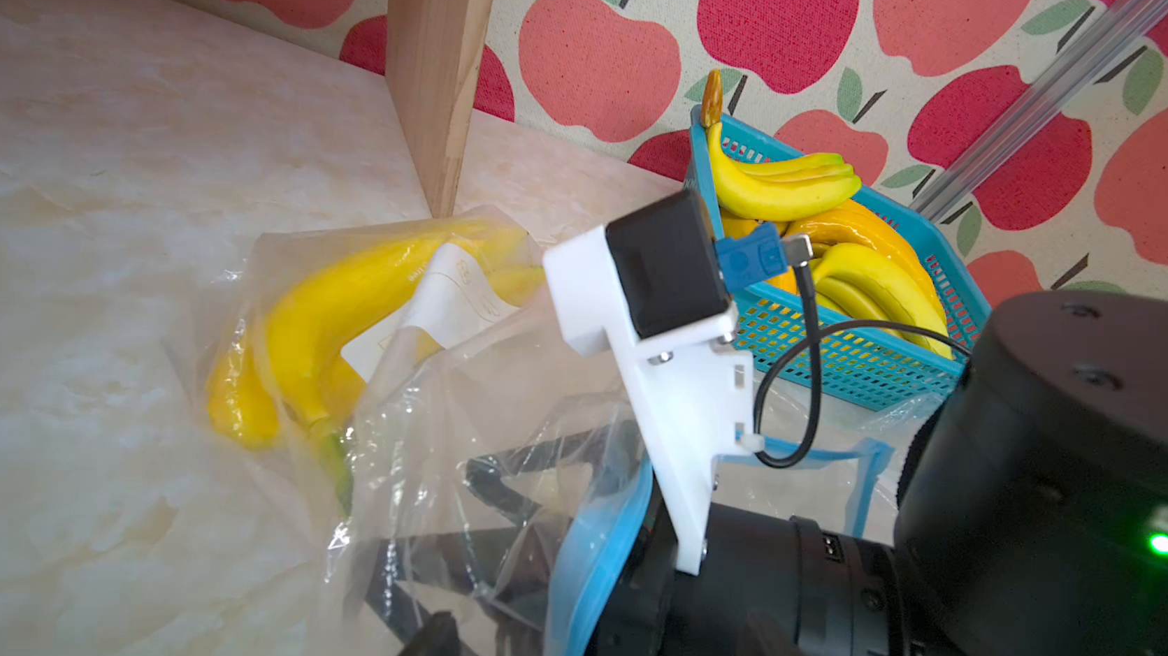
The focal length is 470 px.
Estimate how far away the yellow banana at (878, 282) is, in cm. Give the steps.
Physical size ~ 11.6 cm
Opposite edges: (826, 254), (939, 315)
Apparent size = sqrt((939 - 826)**2 + (315 - 254)**2) = 128 px
Distance from the camera = focal length * physical size / apparent size = 470 * 11.6 / 128 = 42.6 cm
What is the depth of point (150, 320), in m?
0.26
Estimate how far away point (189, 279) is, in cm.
28.3
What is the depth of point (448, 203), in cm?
38.6
